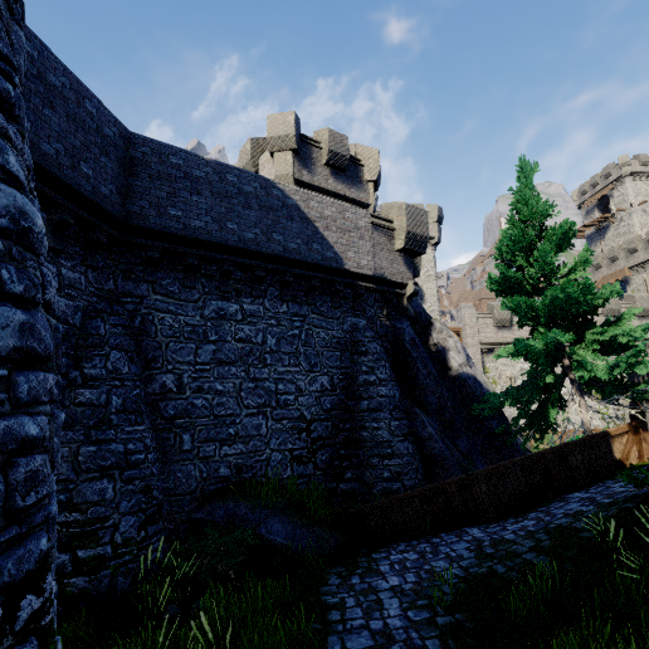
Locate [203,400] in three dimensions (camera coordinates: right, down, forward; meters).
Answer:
(-3.24, 2.04, 10.80)

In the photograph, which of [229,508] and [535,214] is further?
[535,214]

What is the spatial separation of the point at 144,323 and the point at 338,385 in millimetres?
6350

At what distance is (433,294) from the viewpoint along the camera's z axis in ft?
131

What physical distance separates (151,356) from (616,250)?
2498 inches

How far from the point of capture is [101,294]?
969 centimetres

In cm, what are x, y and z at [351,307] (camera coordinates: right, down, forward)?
(99, -61, 1453)

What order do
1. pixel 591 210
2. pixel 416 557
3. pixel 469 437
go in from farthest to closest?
pixel 591 210
pixel 469 437
pixel 416 557

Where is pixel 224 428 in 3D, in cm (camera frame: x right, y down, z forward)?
(-272, 284, 1098)

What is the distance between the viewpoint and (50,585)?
3600 millimetres

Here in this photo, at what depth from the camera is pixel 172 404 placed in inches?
407

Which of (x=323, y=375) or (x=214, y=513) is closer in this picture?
(x=214, y=513)

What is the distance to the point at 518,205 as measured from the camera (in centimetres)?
1410

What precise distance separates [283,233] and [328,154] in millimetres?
9156

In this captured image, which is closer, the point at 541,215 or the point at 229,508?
the point at 229,508

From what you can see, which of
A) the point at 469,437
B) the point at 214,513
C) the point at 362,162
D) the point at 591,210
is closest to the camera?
the point at 214,513

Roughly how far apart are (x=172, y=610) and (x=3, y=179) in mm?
6600

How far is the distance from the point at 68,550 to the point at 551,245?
14.4 metres

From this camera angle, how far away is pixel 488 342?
3255cm

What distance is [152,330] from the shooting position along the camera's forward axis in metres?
10.4

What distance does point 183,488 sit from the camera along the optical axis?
1007 cm

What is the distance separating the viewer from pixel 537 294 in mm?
14528

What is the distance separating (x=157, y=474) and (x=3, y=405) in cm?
663
